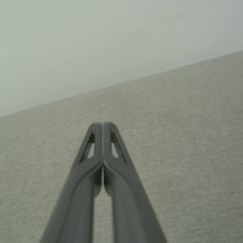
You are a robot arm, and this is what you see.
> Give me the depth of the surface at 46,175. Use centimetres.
28.6 cm
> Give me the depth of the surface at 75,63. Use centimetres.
64.5 cm
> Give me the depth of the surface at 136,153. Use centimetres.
27.8 cm
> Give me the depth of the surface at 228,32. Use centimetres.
61.1 cm
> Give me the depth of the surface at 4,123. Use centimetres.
48.3 cm
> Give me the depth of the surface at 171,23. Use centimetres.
59.6 cm
